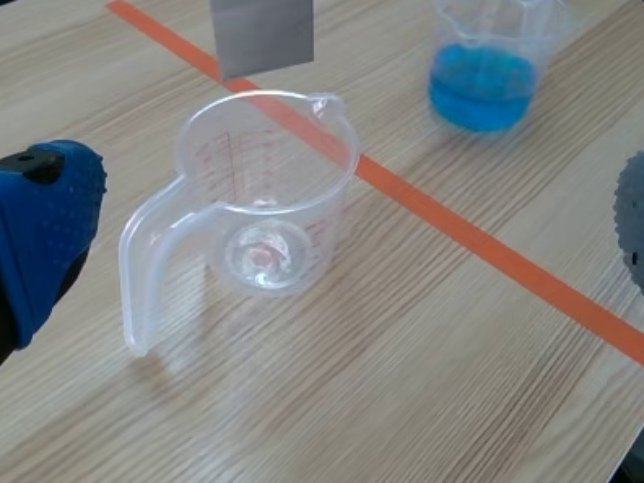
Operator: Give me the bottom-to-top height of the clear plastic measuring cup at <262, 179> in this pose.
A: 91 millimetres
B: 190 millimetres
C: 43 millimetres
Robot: A
